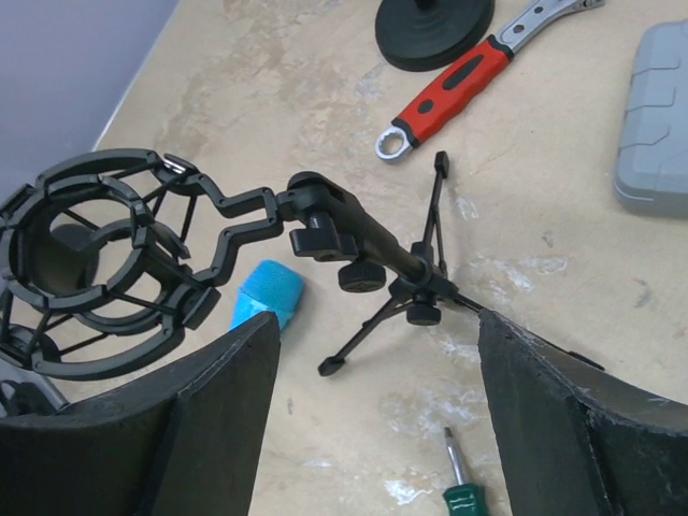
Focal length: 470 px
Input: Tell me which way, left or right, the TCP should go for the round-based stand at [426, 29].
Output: Right.
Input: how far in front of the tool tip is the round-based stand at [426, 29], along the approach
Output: Approx. 0.343m.
